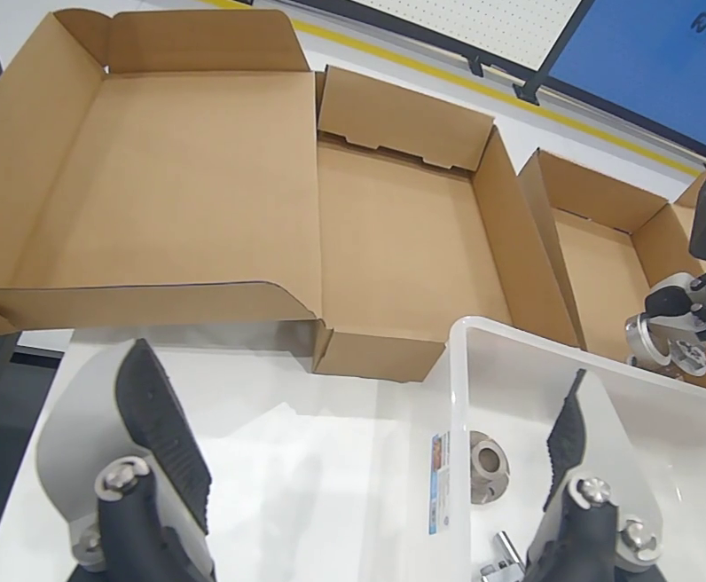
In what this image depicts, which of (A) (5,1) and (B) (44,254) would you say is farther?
(A) (5,1)

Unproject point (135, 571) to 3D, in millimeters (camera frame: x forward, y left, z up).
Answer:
(64, 38, -48)

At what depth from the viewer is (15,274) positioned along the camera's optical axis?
296 mm

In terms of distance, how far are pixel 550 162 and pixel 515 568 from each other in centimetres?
43.9

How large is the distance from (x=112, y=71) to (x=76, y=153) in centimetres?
13.0

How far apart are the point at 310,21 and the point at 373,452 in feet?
6.95

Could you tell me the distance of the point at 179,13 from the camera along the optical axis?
1.402 feet

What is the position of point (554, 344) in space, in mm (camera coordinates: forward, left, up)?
(307, -147, -39)

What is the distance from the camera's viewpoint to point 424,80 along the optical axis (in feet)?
6.50

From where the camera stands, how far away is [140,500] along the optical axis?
2.89 inches

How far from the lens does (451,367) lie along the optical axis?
0.866 feet

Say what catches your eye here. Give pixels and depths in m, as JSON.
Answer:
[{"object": "flanged bush", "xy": [488, 469], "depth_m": 0.313}, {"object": "small fastener", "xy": [502, 564], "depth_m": 0.278}]

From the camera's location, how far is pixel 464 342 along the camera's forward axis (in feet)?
0.91

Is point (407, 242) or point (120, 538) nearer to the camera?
point (120, 538)

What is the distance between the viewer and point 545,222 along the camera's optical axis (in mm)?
449

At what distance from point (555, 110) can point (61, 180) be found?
2.40 meters

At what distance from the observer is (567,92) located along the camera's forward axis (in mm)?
2292

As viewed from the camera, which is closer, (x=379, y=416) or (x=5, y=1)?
(x=379, y=416)
